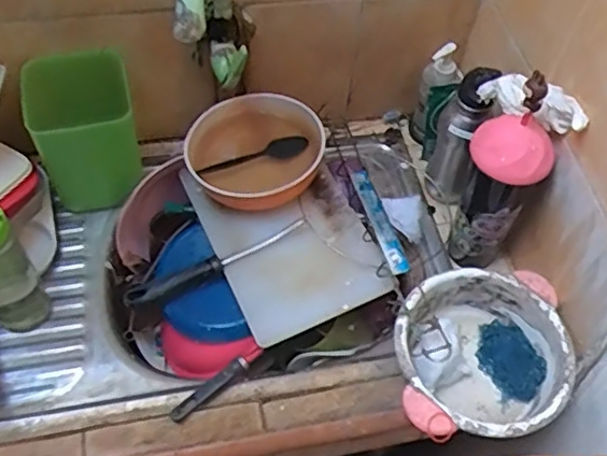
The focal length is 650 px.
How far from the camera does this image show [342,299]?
81.2 cm

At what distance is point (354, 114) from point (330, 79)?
3.29 inches

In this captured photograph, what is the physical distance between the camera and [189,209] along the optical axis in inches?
36.58

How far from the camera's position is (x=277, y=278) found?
2.747 ft

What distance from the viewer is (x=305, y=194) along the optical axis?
89.8cm

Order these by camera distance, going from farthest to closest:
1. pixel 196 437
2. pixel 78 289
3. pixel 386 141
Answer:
1. pixel 386 141
2. pixel 78 289
3. pixel 196 437

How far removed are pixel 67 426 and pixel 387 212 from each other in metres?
0.482

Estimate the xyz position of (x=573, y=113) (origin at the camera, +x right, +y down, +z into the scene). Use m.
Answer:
(0.291, -0.124, 0.697)

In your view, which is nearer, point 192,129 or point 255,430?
point 255,430

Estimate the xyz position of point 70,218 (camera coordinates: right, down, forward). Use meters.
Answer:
(-0.344, -0.014, 0.970)

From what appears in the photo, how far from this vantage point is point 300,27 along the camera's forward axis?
3.008 feet

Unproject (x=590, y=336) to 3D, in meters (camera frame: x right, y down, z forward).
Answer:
(0.328, 0.123, 0.747)

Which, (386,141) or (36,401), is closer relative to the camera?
(36,401)

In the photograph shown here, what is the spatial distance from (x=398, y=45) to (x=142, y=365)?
57.2cm

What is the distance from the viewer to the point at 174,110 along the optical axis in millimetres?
983

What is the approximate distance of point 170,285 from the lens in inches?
33.35

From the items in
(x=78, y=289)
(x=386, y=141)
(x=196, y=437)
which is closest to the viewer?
(x=196, y=437)

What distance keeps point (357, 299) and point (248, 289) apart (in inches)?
5.52

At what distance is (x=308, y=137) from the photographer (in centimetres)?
92.4

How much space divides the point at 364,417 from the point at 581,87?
0.451m

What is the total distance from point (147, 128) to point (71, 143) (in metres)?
0.149

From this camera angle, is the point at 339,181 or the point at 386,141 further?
the point at 386,141

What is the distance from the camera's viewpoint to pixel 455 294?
0.839 meters
